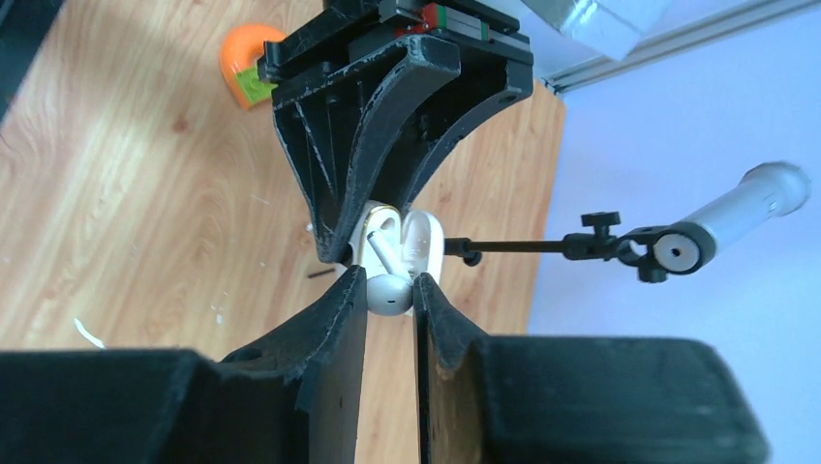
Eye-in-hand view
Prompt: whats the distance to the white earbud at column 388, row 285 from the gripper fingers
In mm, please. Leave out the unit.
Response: 8

